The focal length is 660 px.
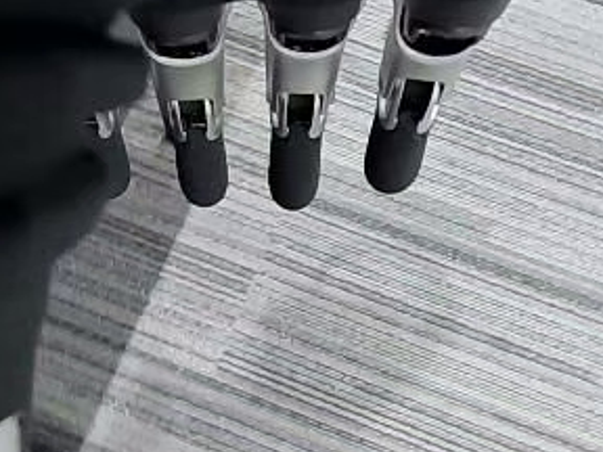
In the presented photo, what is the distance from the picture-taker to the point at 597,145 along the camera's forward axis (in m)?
0.705

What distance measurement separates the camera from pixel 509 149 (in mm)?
696

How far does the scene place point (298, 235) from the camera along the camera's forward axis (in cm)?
64.1

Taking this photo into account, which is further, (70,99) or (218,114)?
(218,114)

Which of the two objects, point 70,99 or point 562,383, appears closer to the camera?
point 70,99

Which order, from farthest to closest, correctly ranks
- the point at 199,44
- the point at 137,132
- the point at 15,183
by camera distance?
the point at 137,132 > the point at 199,44 > the point at 15,183

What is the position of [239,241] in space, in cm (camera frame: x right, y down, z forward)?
(-5.9, 1.5, 63.4)

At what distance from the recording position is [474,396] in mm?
592

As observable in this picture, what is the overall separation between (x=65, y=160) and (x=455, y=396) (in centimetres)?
57.1

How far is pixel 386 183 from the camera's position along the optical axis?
0.590ft

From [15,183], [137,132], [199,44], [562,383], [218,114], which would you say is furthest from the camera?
[137,132]

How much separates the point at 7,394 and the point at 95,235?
0.574 m

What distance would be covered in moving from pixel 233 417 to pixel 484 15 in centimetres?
49.5

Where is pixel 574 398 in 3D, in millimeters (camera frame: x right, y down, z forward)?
(244, 156, 599)

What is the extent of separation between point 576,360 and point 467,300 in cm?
11.0

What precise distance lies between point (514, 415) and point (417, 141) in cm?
48.7

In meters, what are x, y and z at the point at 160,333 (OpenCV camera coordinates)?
(-0.130, 0.098, 0.591)

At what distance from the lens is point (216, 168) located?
186 mm

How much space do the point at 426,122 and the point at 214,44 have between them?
0.052 metres

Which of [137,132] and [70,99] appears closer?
[70,99]

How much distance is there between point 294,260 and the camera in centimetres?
63.0

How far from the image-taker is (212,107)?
17.0cm

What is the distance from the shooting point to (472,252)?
25.52 inches
